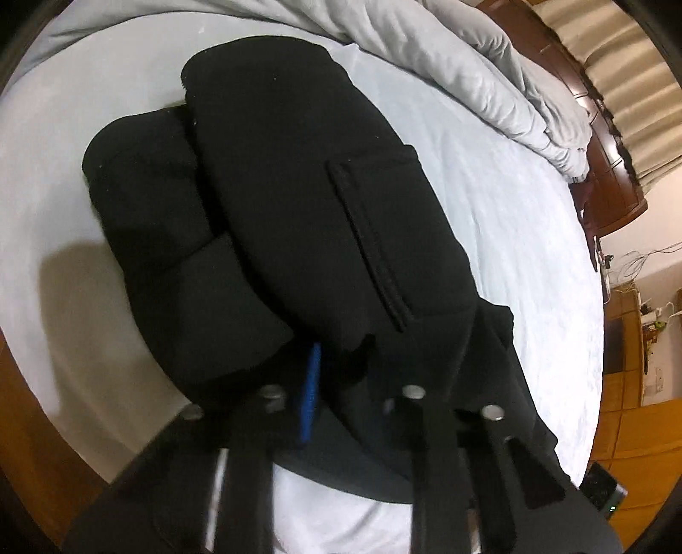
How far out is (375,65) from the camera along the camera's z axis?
0.281 metres

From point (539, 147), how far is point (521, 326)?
0.758 metres

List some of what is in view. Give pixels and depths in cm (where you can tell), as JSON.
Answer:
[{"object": "grey duvet", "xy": [490, 64]}, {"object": "white bed sheet", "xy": [503, 222], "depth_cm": 34.9}, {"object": "dark wooden headboard", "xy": [614, 162]}]

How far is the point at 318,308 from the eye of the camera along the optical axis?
0.119 meters

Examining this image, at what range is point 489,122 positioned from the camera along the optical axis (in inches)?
19.11

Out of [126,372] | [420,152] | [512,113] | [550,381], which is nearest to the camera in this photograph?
[126,372]

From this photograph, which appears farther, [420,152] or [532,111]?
[532,111]

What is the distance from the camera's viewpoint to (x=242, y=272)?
0.123m

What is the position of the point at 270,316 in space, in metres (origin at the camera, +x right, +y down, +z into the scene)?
(-0.035, 0.017, 0.123)

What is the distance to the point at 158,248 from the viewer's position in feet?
0.361

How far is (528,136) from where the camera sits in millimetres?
544

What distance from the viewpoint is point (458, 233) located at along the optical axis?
0.266 metres

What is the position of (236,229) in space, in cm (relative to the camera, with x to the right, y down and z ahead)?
(-5.1, -2.4, 11.7)

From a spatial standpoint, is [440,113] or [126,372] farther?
[440,113]

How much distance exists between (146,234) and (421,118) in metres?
0.348

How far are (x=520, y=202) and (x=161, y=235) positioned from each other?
1.919 ft

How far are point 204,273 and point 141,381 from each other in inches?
2.95

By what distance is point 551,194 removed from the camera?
2.209 ft
